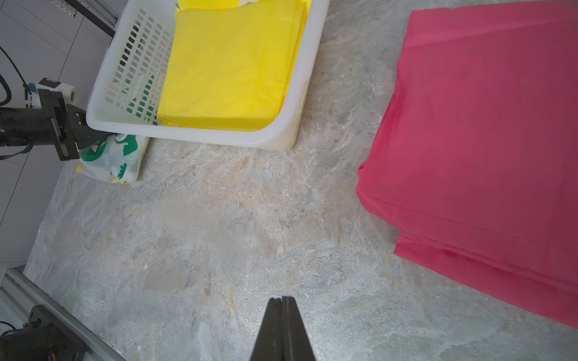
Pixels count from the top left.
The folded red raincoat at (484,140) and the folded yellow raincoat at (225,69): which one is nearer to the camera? the folded red raincoat
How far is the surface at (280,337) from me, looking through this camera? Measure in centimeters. approximately 6.9 centimeters
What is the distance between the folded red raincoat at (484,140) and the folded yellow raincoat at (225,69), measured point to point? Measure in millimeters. approximately 317 millimeters
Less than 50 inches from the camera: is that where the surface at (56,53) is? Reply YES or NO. YES
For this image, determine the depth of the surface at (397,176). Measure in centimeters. approximately 20.0 centimeters
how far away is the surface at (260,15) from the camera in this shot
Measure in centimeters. approximately 29.1 centimeters
